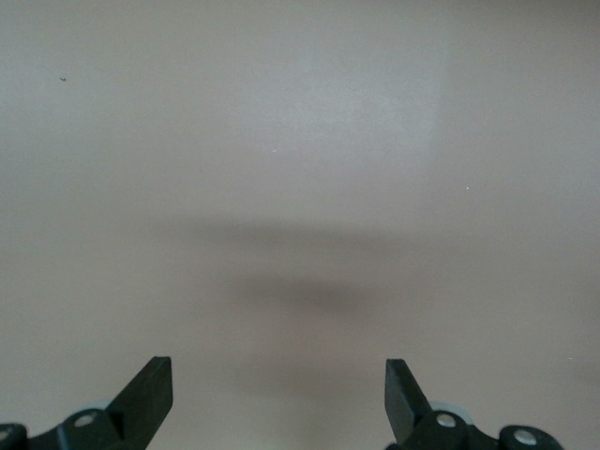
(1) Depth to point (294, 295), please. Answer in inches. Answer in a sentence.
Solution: In camera coordinates, point (294, 295) has a depth of 21.4 in.
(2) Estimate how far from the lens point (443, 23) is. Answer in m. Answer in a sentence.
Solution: Point (443, 23) sits 0.466 m from the camera.
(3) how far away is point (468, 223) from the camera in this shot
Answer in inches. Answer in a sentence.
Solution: Point (468, 223) appears at a camera distance of 20.2 in.
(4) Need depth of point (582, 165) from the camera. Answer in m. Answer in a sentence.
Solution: Point (582, 165) lies at roughly 0.491 m from the camera.
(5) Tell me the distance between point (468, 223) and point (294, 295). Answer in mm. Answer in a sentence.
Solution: As the crow flies, point (468, 223) to point (294, 295) is 271 mm.
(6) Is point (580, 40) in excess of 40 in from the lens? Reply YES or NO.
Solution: NO
